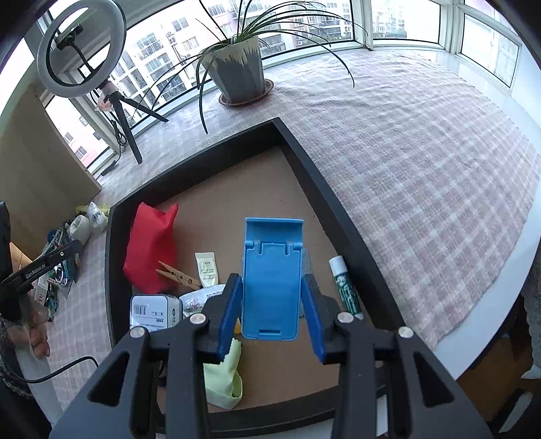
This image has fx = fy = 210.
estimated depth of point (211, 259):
24.3 centimetres.
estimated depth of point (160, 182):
28.6 centimetres.
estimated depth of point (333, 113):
32.2 centimetres.
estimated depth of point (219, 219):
27.2 centimetres.
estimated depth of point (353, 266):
18.4 centimetres.
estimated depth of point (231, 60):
29.0 centimetres.
